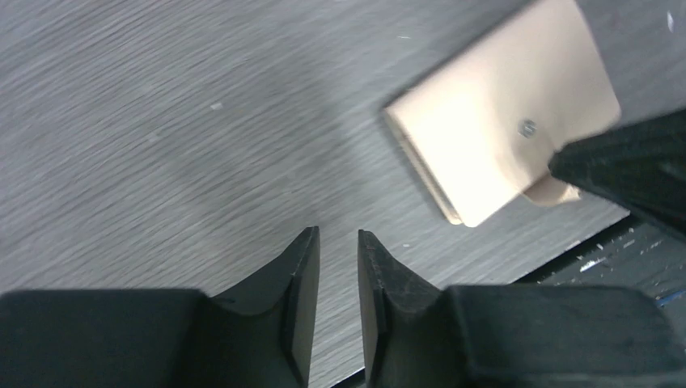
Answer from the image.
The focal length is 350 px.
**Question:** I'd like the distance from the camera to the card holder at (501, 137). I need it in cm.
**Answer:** Close to 17.4 centimetres.

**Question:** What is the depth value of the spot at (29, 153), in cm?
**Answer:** 16.3 centimetres or so.

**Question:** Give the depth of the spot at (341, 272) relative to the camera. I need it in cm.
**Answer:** I'd estimate 19.7 centimetres.

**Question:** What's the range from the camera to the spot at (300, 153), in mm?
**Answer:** I'd estimate 180 millimetres.

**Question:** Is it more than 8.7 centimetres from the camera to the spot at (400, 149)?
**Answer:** Yep.

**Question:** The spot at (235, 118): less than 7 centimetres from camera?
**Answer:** Nope.

